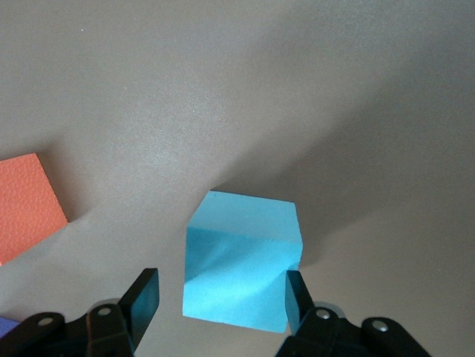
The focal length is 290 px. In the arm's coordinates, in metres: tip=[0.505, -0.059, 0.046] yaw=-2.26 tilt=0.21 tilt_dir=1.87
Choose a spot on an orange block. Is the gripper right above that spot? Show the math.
Orange block: at (32, 215)
Where the gripper would land: (221, 290)
Error right in the image ≈ -0.138 m
Error up in the image ≈ 0.032 m
Image right, in the arm's axes = (cos(yaw), sin(yaw)) = (cos(-2.26), sin(-2.26)) = (-0.636, -0.772)
Image up, in the arm's axes = (-sin(yaw), cos(yaw)) = (0.772, -0.636)
Move = error right × image right + error up × image up = -0.138 × (-0.636, -0.772) + 0.032 × (0.772, -0.636) = (0.112, 0.086) m
Target = tip + move = (0.505, -0.059) + (0.112, 0.086) = (0.617, 0.027) m
Distance to move = √(0.112² + 0.086²) = 0.141 m
Lined up (within 0.02 m)? 0.141 ≥ 0.02, so no
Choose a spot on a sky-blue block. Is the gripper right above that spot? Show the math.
Sky-blue block: at (243, 238)
Where the gripper would land: (221, 290)
Error right in the image ≈ 0.013 m
Error up in the image ≈ 0.036 m
Image right, in the arm's axes = (cos(yaw), sin(yaw)) = (cos(-2.26), sin(-2.26)) = (-0.636, -0.772)
Image up, in the arm's axes = (-sin(yaw), cos(yaw)) = (0.772, -0.636)
Move = error right × image right + error up × image up = 0.013 × (-0.636, -0.772) + 0.036 × (0.772, -0.636) = (0.020, -0.033) m
Target = tip + move = (0.505, -0.059) + (0.020, -0.033) = (0.525, -0.092) m
Distance to move = √(0.020² + (-0.033)²) = 0.039 m
Lined up (within 0.02 m)? 0.039 ≥ 0.02, so no
